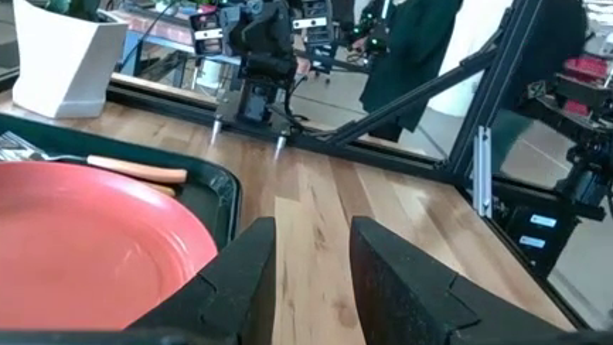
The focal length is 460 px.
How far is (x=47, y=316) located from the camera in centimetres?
29.2

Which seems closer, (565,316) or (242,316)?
(242,316)

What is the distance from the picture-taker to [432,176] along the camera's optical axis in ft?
2.543

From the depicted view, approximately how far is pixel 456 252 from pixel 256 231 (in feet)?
1.647

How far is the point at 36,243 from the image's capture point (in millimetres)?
353

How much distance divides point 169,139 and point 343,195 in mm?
258

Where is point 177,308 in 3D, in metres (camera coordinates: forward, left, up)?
(0.063, 0.018, -0.019)

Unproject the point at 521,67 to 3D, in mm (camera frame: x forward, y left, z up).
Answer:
(747, -342, 169)

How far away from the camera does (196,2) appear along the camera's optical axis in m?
2.021

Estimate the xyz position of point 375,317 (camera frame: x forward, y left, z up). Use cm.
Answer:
(8.9, -1.3, -2.8)

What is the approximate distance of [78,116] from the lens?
0.629 m

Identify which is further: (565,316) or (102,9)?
(102,9)

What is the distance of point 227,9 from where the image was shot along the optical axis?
0.566 m

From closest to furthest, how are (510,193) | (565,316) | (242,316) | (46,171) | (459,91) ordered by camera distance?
(242,316), (46,171), (565,316), (459,91), (510,193)

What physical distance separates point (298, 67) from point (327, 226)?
0.933 feet

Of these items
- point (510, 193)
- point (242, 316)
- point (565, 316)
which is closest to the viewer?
point (242, 316)

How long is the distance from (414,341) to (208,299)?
32 mm

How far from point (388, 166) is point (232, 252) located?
70.1 cm

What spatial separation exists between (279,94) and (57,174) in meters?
0.430

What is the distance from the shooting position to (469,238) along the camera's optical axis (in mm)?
601

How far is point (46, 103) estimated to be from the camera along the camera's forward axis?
59.2cm

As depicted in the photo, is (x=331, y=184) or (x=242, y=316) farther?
(x=331, y=184)

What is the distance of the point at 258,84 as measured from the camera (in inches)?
28.50
